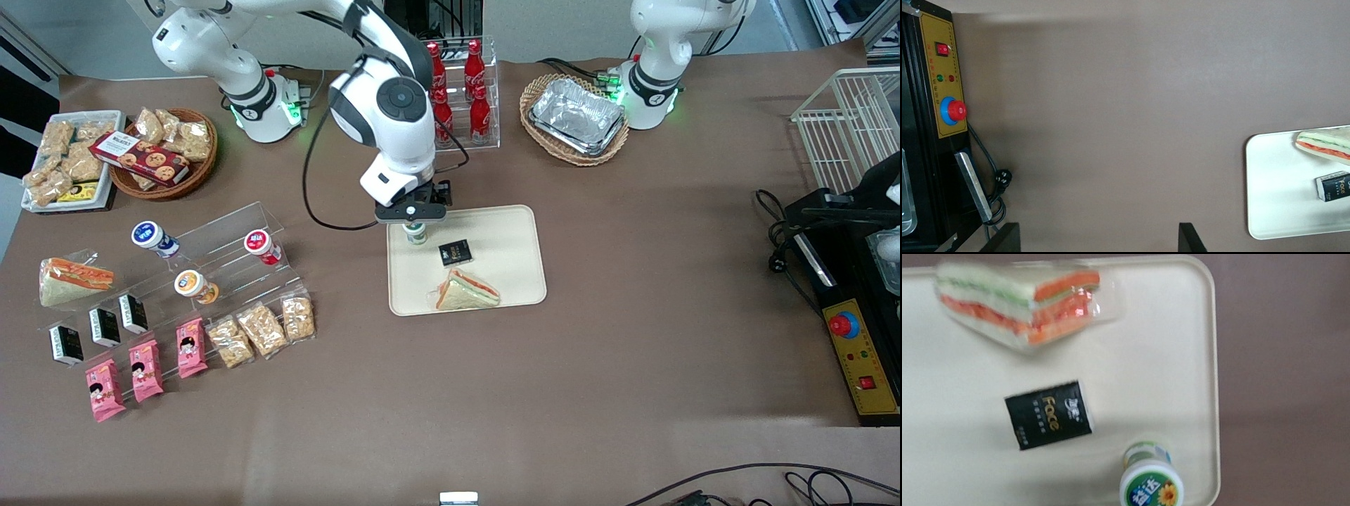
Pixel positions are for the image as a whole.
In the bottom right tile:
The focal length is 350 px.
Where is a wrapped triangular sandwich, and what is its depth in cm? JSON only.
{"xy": [1024, 298], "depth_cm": 24.6}
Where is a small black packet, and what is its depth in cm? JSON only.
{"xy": [1048, 415], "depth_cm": 33.2}
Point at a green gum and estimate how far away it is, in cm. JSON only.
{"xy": [1151, 489], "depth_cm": 29.3}
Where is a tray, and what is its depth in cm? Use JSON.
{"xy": [912, 482], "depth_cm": 36.3}
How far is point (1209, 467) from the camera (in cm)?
37.9
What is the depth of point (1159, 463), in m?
0.30
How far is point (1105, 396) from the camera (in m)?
0.36
